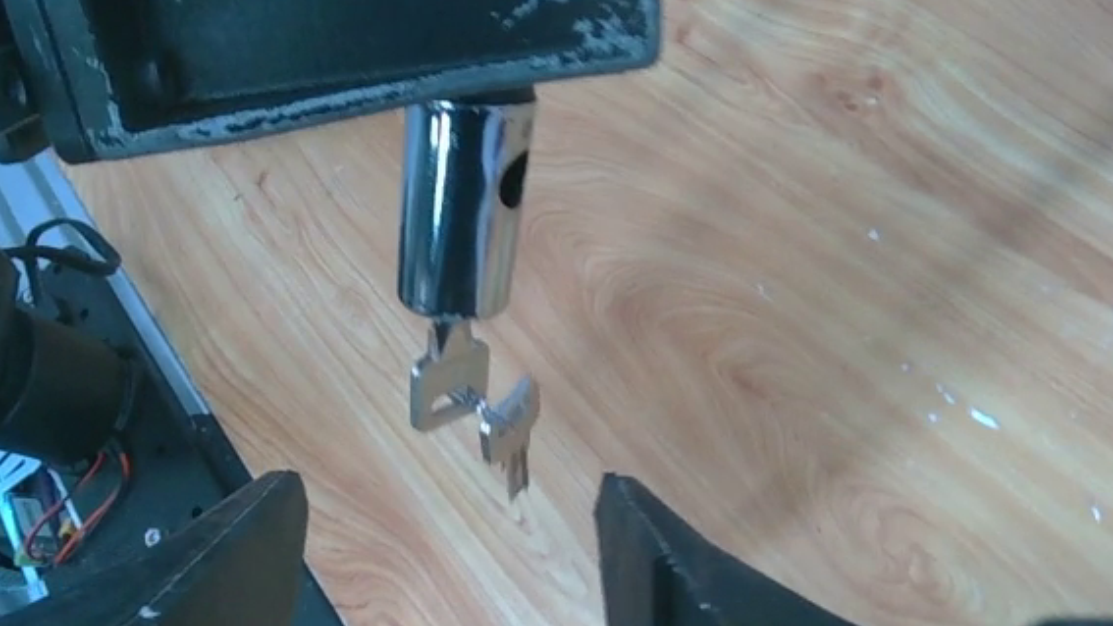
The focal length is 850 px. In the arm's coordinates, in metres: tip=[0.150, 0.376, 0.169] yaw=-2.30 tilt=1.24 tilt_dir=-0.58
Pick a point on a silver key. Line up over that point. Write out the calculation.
Silver key: pixel (446, 387)
Going straight down, the gripper lands at: (652, 583)
Offset right in the picture ≈ -0.002 m
Offset up in the picture ≈ 0.023 m
Picture right, in the arm's axes = (cos(yaw), sin(yaw)) = (cos(-2.30), sin(-2.30)) = (-0.666, -0.746)
Picture up, in the arm's axes = (-sin(yaw), cos(yaw)) = (0.746, -0.666)
Move = offset right · picture right + offset up · picture up = -0.002 · (-0.666, -0.746) + 0.023 · (0.746, -0.666) = (0.018, -0.014) m
New position = tip + move = (0.150, 0.376) + (0.018, -0.014) = (0.168, 0.362) m
Distance to move = √(0.018² + (-0.014)²) = 0.023 m
Lined up to begin with (within 0.02 m)? 0.023 ≥ 0.02, so no
